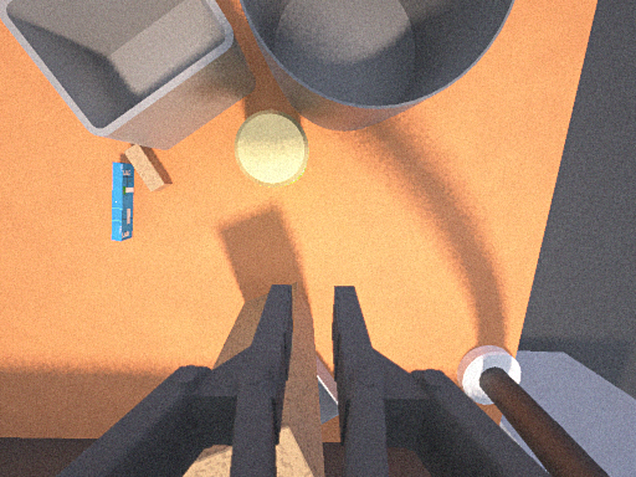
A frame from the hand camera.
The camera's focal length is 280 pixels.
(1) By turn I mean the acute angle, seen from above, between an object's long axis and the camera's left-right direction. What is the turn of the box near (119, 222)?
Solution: About 81 degrees
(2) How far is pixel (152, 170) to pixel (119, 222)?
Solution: About 7.7 centimetres
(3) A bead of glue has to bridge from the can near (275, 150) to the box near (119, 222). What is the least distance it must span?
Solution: About 15.2 centimetres
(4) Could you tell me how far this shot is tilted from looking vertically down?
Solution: About 12 degrees
